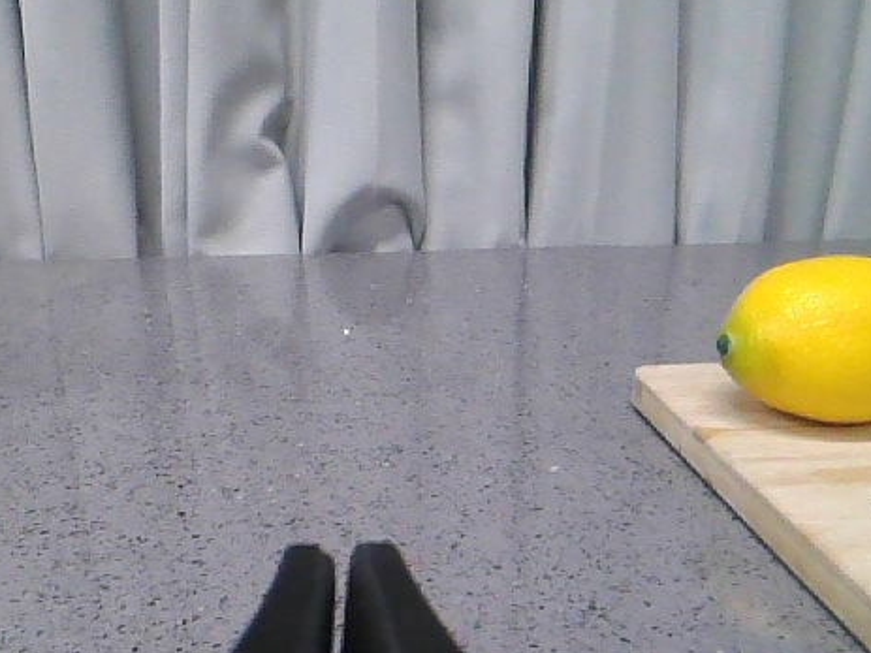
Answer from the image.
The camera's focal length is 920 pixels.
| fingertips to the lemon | 28 centimetres |
